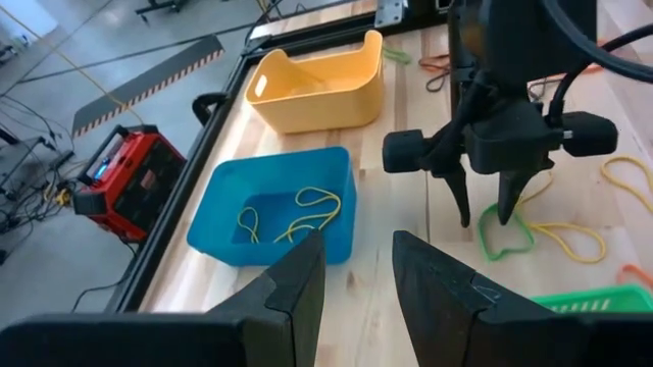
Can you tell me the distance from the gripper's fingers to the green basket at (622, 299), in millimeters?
Around 239 mm.
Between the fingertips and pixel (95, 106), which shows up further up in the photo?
Pixel (95, 106).
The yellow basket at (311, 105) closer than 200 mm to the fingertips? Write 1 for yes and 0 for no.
0
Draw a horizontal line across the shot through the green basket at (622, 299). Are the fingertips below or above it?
Above.
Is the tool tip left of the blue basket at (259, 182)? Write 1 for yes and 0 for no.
0
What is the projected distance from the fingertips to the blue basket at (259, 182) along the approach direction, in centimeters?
Around 33.0 cm.
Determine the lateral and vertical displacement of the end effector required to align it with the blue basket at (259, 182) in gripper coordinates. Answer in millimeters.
Left by 107 mm, down by 94 mm.
